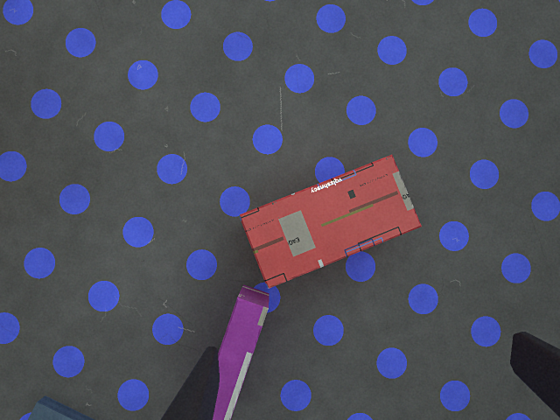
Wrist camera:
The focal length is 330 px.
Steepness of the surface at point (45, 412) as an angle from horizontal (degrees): 1
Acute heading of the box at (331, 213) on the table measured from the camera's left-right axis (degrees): 22
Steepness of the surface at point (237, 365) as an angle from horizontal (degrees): 0
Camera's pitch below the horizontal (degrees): 87
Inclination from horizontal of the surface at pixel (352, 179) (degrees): 0
